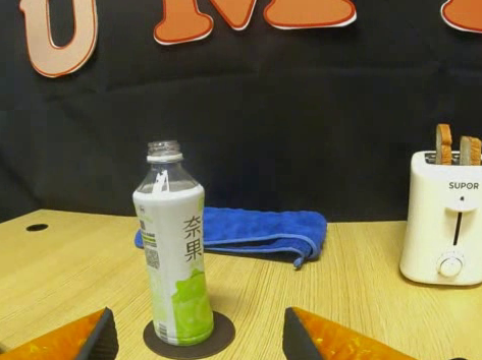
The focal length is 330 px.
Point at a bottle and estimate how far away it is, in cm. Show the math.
Pixel: (172, 258)
Endpoints: (142, 246), (203, 241)
Size in the image = √((203 − 142)² + (246 − 241)²) = 61 px
Real size ≈ 4.7 cm
Distance from the camera = focal length × real size ÷ size in the image = 330 × 4.7 ÷ 61 = 25.4 cm
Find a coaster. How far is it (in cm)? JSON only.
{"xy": [194, 353], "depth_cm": 25.2}
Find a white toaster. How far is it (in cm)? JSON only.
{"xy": [453, 220], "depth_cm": 25.8}
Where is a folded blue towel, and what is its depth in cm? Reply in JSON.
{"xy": [260, 233], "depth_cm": 45.3}
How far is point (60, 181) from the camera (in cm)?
74.2
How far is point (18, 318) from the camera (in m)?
0.310
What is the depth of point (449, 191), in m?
0.257
